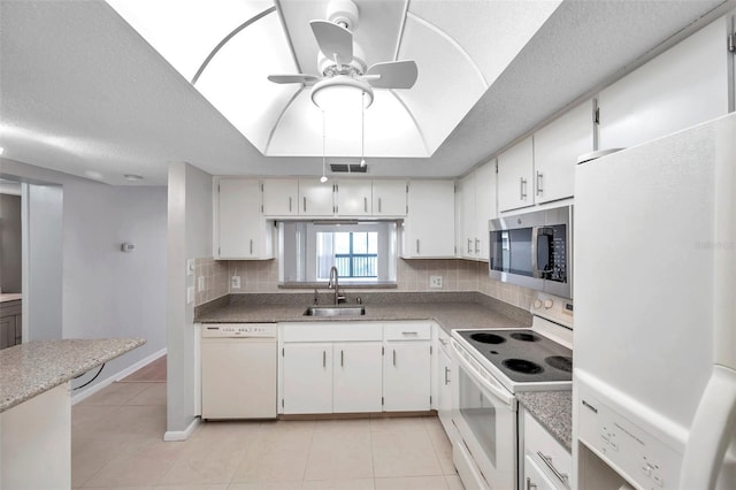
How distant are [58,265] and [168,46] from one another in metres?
2.88

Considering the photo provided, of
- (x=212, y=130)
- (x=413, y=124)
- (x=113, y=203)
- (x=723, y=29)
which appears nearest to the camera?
(x=723, y=29)

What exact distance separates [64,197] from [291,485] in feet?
10.4

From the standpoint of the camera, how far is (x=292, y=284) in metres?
3.11

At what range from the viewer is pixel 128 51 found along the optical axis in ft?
3.42

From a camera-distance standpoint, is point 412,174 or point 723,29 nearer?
point 723,29

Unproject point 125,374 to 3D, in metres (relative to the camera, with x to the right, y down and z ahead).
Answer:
(-2.77, 1.48, 3.43)

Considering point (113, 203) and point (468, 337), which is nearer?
point (468, 337)

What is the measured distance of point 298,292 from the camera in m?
3.09

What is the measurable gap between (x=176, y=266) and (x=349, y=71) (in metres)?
1.99

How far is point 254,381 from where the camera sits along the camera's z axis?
2.50m

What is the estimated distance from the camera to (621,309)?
670mm

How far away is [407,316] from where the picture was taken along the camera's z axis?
8.40ft

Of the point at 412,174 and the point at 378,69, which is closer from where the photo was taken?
the point at 378,69

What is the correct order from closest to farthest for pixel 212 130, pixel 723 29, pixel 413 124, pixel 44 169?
pixel 723 29 → pixel 212 130 → pixel 413 124 → pixel 44 169

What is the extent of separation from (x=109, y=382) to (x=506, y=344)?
3979 mm

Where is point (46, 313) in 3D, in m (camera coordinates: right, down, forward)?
(-2.93, 0.62, 2.73)

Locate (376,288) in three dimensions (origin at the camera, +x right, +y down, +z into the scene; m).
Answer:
(0.09, 0.45, 3.14)

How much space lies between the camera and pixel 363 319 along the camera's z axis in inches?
99.7

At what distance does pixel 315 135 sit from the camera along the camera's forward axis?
216cm

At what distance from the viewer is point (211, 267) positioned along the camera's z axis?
2.75m

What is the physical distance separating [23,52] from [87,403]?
3.20 meters

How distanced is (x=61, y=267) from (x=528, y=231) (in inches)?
153
